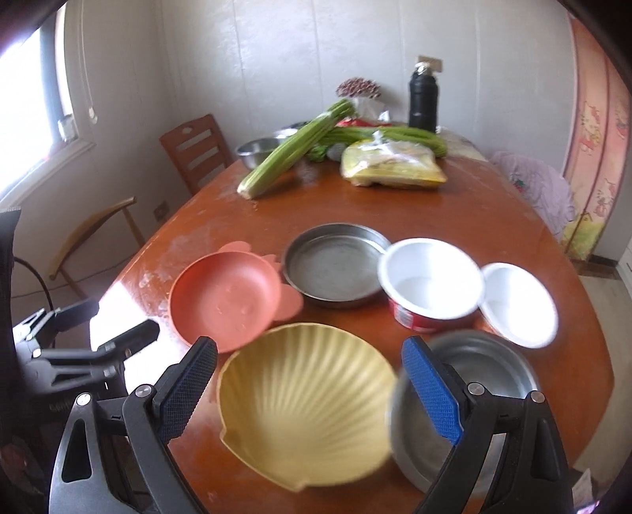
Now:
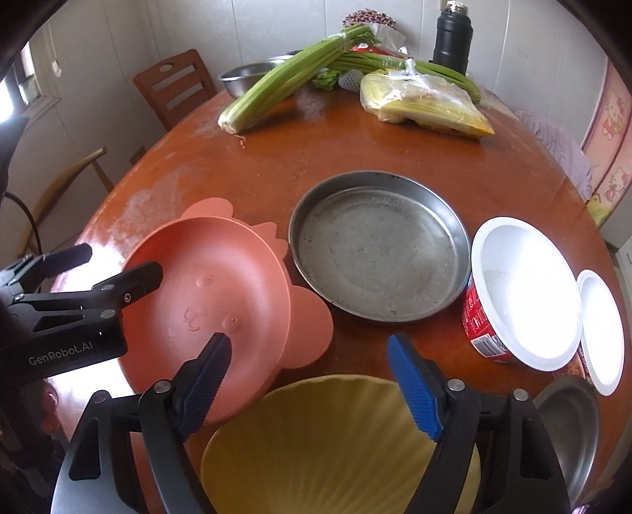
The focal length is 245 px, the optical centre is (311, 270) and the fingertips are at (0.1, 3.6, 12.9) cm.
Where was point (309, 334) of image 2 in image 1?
[289, 306]
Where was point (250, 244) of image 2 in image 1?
[260, 265]
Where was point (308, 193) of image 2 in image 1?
[296, 238]
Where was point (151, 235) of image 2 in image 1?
[194, 262]
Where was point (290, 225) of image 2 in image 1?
[283, 256]
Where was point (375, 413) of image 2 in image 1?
[326, 347]
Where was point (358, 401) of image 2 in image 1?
[315, 338]
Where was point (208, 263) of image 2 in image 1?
[234, 277]
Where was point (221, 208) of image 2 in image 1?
[242, 247]
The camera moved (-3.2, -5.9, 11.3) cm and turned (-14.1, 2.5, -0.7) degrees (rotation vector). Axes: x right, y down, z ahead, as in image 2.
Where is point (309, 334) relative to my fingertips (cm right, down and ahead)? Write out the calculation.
Match in image 1: (289, 306)
Lens distortion: small
Without the rotation = (289, 306) rotated by (14.1, -2.5, 0.7) degrees = (278, 245)
Parallax in y = 245 - 334 = -89 px
Pixels from centre = 245 - 270 = -25 px
Depth = (focal length × move down - pixels from centre × move ahead) / parallax = (245 × (-5.9) - (-25) × 11.3) / (-89) = (-1445.5 - (-282.5)) / (-89) = -1163 / (-89) = 13.1 cm
Right of the camera = (x - centre x) × depth / focal length = (309 - 311) × 13.1 / 245 = -0.1 cm
Down from the camera = (y - centre y) × depth / focal length = (334 - 270) × 13.1 / 245 = 3.4 cm
Offset = (right, down, depth) - fingertips = (-0.1, 3.4, 13.1) - (0.1, 3.6, 12.9) = (-0.2, -0.2, 0.2) cm
Between the fingers? yes
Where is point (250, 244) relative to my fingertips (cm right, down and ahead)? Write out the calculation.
Match in image 1: (260, 265)
Lens distortion: small
Without the rotation = (260, 265) rotated by (14.1, -2.5, 0.7) degrees = (247, 202)
Parallax in y = 202 - 244 = -42 px
Pixels from centre = 202 - 270 = -68 px
Depth = (focal length × move down - pixels from centre × move ahead) / parallax = (245 × (-5.9) - (-68) × 11.3) / (-42) = (-1445.5 - (-768.4)) / (-42) = -677.1 / (-42) = 16.1 cm
Right of the camera ≈ -4.2 cm
Down from the camera ≈ -1.8 cm
Offset = (right, down, depth) - fingertips = (-4.2, -1.8, 16.1) - (0.1, 3.6, 12.9) = (-4.3, -5.4, 3.2) cm
Between the fingers? no
